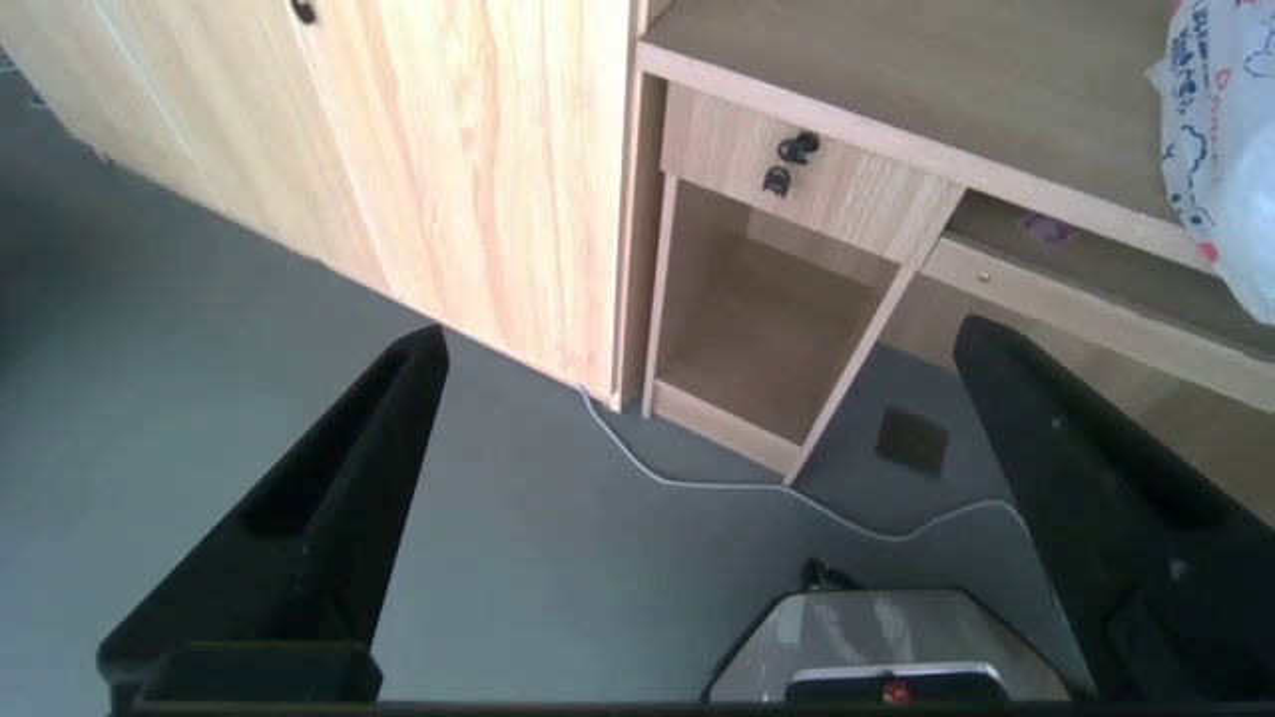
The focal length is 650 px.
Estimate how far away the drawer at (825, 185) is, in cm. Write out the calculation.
True size ≈ 26.2 cm
Endpoints: (665, 127), (931, 224)
Apparent size = √((931 - 665)² + (224 - 127)²) = 283 px
Distance = focal length · true size / apparent size = 650 · 26.2 / 283 = 60.2 cm
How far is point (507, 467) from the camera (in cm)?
106.6
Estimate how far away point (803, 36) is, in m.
0.585
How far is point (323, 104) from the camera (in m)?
0.841
